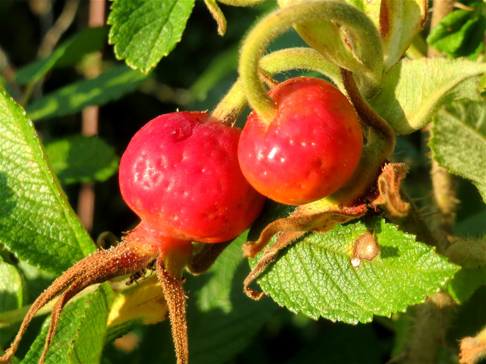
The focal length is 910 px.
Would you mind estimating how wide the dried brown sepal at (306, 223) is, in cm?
0.4

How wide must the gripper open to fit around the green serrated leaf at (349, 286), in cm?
1.7

